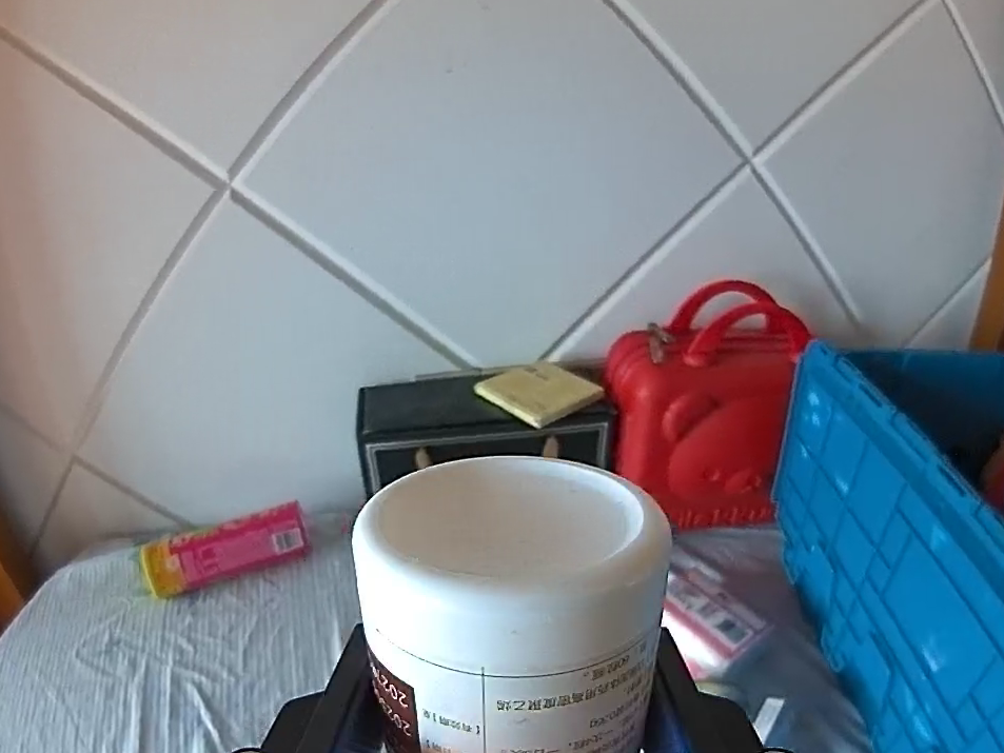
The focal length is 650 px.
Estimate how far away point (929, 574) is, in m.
0.392
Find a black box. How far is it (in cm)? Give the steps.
Location: (465, 436)
Edge pixels: (355, 441), (615, 411)
Size in the image = sqrt((615 - 355)**2 + (441 - 411)**2) = 262 px
True size ~ 28.0 cm
Distance = focal length * true size / size in the image = 650 * 28.0 / 262 = 69.5 cm
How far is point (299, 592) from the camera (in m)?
0.726
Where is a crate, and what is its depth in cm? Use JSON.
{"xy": [949, 650], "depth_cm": 36.6}
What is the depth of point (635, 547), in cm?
8.8
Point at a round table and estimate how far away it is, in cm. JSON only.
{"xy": [128, 701], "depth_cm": 58.0}
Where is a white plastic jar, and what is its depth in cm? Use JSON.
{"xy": [512, 650], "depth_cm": 8.1}
